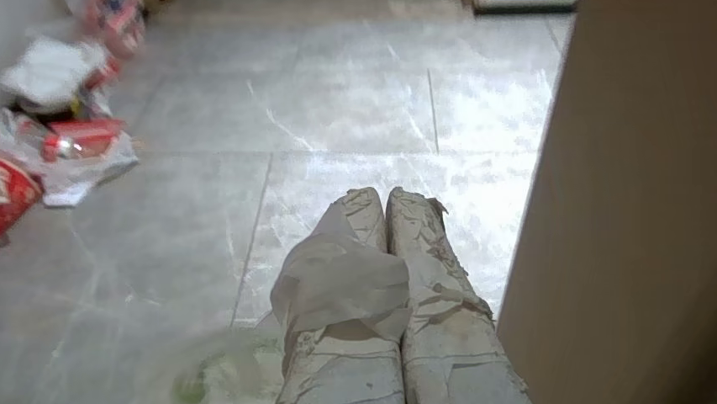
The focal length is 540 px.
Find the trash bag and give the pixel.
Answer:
[342, 278]

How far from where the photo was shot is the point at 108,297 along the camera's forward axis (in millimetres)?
1031

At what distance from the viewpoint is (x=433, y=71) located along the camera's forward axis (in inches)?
65.32

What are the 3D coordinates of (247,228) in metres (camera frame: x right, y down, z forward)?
(-0.242, 0.059, 1.166)

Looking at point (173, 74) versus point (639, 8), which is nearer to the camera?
point (639, 8)

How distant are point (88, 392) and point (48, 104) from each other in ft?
2.803

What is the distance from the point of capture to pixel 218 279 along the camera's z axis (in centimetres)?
105.9

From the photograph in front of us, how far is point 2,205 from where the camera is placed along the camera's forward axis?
1132 mm

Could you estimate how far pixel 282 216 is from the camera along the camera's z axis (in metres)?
1.192

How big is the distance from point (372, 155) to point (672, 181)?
1163 mm

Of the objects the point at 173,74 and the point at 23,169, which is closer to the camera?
the point at 23,169

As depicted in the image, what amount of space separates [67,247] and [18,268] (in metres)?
0.102

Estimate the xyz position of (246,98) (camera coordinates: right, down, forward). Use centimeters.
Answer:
(-32.3, -29.2, 156.7)

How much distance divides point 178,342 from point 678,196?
91.1 centimetres

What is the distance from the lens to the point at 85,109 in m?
1.432

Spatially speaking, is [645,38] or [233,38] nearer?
[645,38]

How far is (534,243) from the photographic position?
355 millimetres

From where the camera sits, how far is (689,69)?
18.6 centimetres

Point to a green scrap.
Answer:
(188,389)
